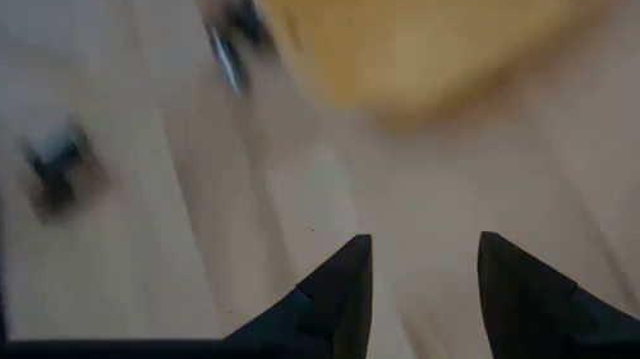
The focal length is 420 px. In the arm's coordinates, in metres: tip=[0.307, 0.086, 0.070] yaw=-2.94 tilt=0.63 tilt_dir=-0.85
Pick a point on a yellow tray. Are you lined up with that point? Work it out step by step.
Yellow tray: at (396, 32)
Going straight down, the gripper lands at: (465, 249)
Gap right in the image ≈ -0.030 m
Gap up in the image ≈ 0.107 m
Image right, in the arm's axes = (cos(yaw), sin(yaw)) = (cos(-2.94), sin(-2.94)) = (-0.980, -0.200)
Image up, in the arm's axes = (-sin(yaw), cos(yaw)) = (0.200, -0.980)
Move = gap right × image right + gap up × image up = -0.030 × (-0.980, -0.200) + 0.107 × (0.200, -0.980) = (0.051, -0.099) m
Goal = tip + move = (0.307, 0.086) + (0.051, -0.099) = (0.358, -0.013) m
Length of the move = √(0.051² + (-0.099)²) = 0.111 m
Lined up (within 0.02 m)? 0.111 ≥ 0.02, so no
